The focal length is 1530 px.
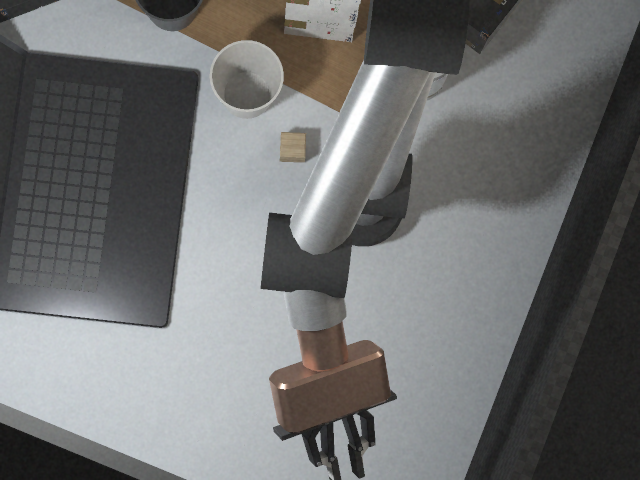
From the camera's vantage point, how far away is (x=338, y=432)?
190.1cm

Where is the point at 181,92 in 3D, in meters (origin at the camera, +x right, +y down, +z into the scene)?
(-0.176, -0.188, 1.954)

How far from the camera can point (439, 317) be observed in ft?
6.336

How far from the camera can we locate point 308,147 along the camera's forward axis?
196.1 cm

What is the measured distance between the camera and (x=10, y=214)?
1.917 m

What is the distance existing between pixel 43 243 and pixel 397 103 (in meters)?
0.679

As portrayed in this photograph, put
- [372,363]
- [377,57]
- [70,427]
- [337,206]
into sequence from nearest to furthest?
[377,57], [337,206], [372,363], [70,427]

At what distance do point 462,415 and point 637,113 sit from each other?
0.453 m

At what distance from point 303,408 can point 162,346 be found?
0.397 metres

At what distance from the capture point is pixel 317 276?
59.01 inches

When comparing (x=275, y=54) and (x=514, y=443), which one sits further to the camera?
(x=275, y=54)

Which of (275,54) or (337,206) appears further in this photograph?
(275,54)

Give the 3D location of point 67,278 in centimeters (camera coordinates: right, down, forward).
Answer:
(-31.4, 4.8, 190.7)

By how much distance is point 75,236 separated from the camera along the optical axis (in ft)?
6.283

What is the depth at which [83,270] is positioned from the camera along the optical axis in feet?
6.260

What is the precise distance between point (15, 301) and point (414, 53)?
2.483 feet

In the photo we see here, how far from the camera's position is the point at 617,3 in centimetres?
201.3

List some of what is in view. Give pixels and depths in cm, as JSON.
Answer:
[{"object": "block", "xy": [292, 147], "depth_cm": 192.7}]
